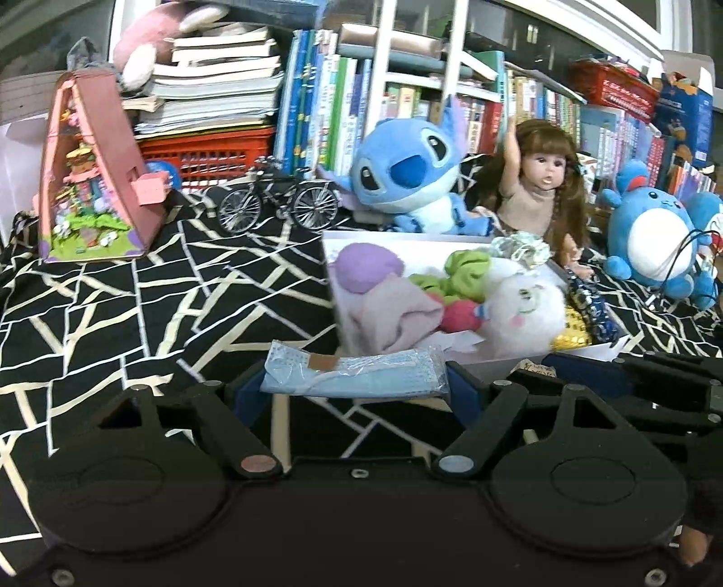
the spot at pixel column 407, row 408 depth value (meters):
0.230
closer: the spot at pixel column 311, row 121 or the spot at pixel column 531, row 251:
spot at pixel column 531, row 251
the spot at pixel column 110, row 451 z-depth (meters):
0.051
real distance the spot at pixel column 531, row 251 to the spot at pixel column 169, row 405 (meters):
0.366
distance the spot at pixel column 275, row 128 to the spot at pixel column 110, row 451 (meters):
0.490
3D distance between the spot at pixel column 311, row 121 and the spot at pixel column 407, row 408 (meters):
0.417
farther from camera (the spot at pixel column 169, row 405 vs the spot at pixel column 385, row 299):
spot at pixel column 385, row 299
